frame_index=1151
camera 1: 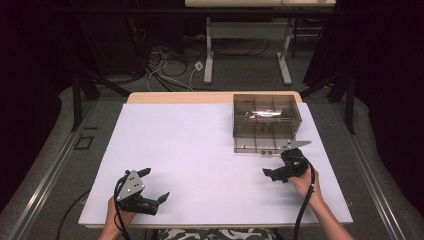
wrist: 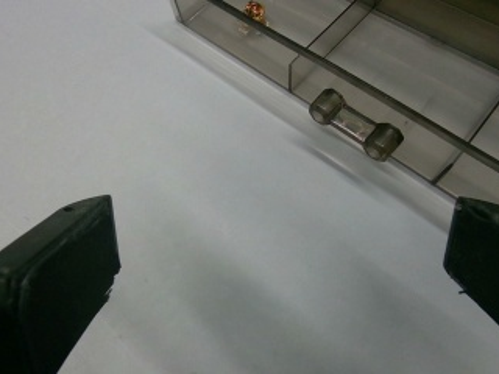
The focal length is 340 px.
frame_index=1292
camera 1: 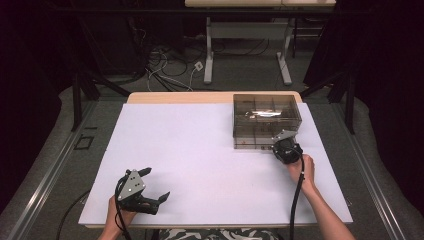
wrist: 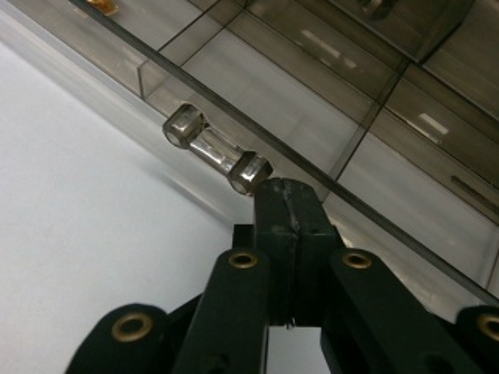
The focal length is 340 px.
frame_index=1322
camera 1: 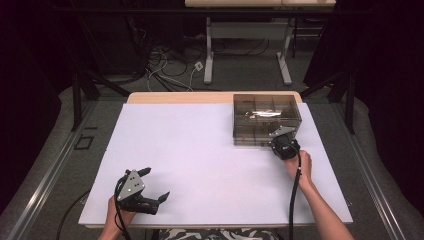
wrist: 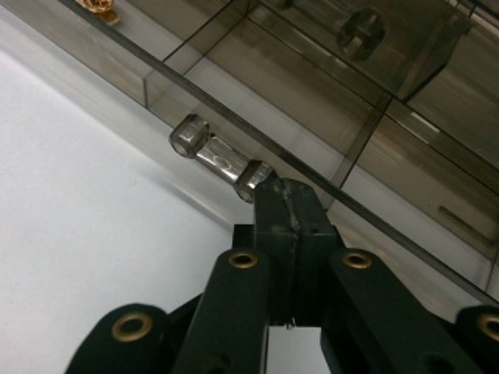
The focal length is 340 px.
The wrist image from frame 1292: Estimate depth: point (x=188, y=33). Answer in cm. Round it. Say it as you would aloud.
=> Fourteen centimetres
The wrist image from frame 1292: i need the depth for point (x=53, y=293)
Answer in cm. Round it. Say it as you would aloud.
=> Ten centimetres
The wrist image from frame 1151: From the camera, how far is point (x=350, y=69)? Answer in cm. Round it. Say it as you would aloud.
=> Sixteen centimetres
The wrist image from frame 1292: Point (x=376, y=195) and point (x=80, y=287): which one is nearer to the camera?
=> Point (x=80, y=287)
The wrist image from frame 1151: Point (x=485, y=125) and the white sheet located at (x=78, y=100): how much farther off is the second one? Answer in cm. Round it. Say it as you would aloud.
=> Two centimetres
